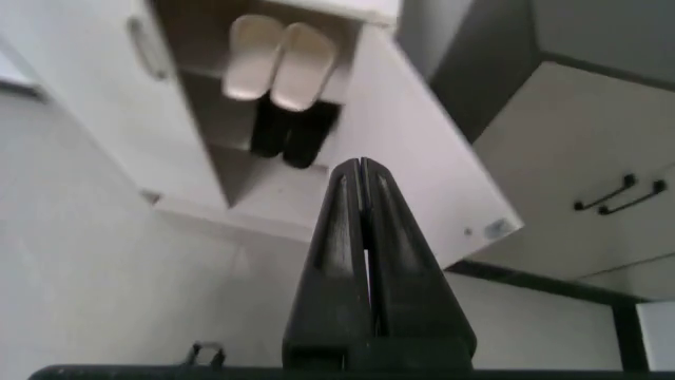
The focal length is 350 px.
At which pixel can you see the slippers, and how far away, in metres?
(302, 72), 0.580 metres

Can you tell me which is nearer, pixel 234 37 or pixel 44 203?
pixel 234 37

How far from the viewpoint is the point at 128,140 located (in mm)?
702

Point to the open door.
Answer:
(423, 158)

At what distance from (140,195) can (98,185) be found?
0.12 meters

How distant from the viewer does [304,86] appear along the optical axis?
0.57 meters

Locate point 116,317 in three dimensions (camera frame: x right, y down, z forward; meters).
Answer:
(-0.574, 0.342, 0.900)

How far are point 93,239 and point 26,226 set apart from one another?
0.18 metres

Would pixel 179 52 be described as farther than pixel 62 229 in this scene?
No

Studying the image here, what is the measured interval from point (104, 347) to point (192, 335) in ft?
0.70

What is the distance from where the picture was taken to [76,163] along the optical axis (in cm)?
102.6

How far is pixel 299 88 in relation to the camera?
0.57 m

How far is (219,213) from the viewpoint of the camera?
1044mm

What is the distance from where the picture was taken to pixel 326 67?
22.80 inches

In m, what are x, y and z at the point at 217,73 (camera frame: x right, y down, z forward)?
(-0.198, -0.195, 0.584)

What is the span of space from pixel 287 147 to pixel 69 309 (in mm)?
729

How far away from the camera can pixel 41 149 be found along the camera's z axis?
103.1 cm

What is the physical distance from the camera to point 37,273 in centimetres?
91.1
